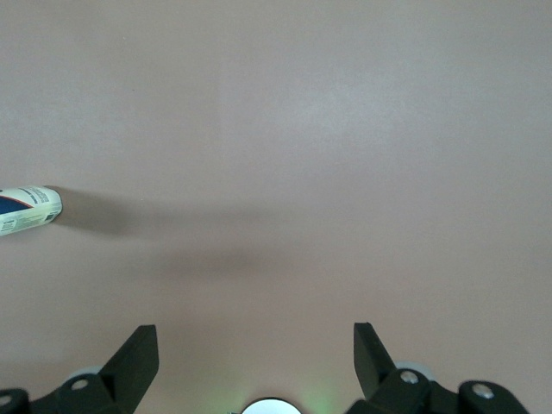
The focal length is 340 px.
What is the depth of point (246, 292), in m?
0.661
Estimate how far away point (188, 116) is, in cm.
60.7
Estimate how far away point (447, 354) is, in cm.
67.3
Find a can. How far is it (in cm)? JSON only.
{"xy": [31, 206], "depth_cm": 55.9}
